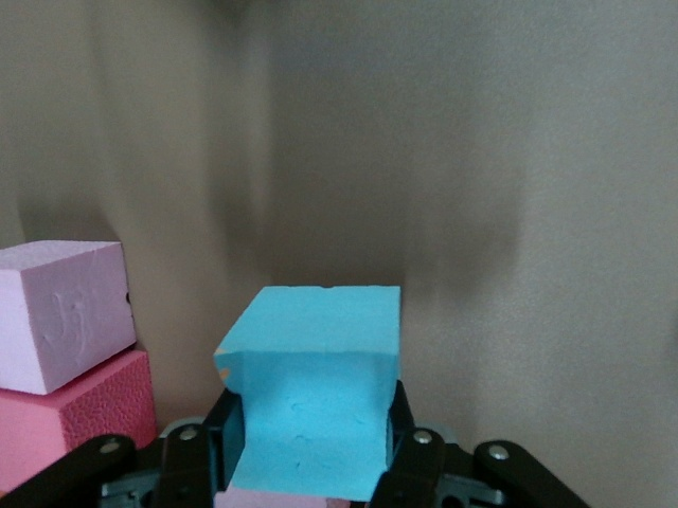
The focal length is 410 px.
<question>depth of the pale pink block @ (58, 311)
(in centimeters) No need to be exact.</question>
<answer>20 centimeters from the camera.</answer>
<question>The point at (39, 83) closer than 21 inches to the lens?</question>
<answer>yes</answer>
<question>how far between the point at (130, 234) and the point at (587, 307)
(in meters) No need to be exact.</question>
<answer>They're about 0.23 meters apart.</answer>
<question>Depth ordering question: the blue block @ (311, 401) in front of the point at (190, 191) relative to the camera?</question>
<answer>yes</answer>
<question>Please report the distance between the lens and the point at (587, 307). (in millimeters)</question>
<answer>Roughly 172 millimeters.</answer>
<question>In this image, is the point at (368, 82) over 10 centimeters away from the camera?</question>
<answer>yes</answer>
